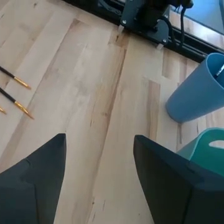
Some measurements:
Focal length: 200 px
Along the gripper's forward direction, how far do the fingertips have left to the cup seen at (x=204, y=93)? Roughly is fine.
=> 212 millimetres
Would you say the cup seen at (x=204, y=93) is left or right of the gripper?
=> right
